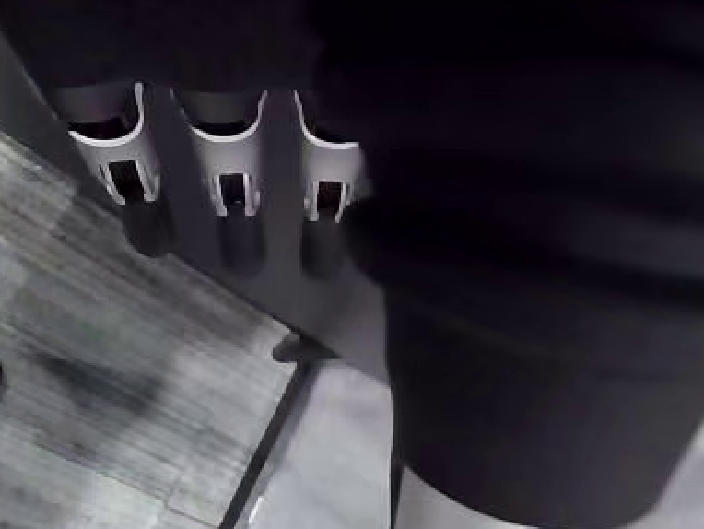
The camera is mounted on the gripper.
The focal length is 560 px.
* **point column 80, row 34 z-depth:** 0.064 m
* **d(point column 176, row 297, point column 327, row 520):** 0.310 m
* **range to point column 176, row 297:** 0.653 m
* **range to point column 448, row 491:** 0.065 m
* **z offset point column 181, row 483 from point column 327, row 520:** 0.111 m
* **point column 305, row 446 distance from lens:** 0.632 m
* **Euclidean distance point column 181, row 483 to point column 448, row 491:** 0.638 m
* **camera-to-point column 157, row 402 distance:** 0.624 m
